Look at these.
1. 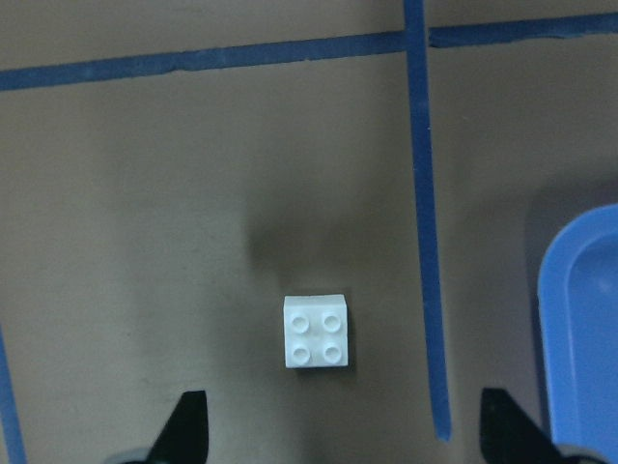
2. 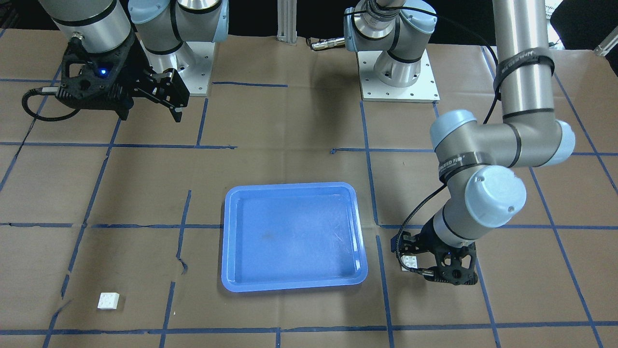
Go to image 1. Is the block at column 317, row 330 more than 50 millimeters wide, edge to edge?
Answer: no
